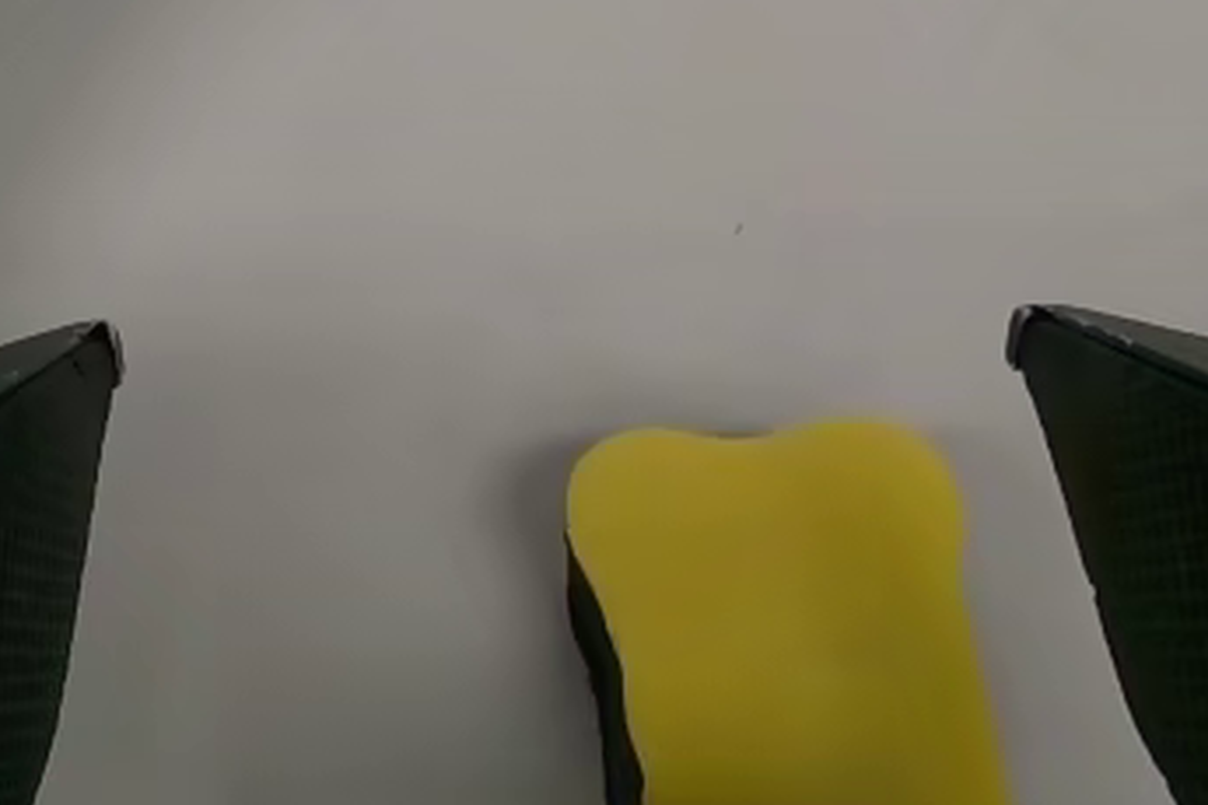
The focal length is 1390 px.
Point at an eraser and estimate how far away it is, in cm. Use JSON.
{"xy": [807, 722], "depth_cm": 11.7}
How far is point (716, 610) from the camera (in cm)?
12.4
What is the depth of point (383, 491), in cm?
15.0
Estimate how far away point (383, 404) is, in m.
0.156
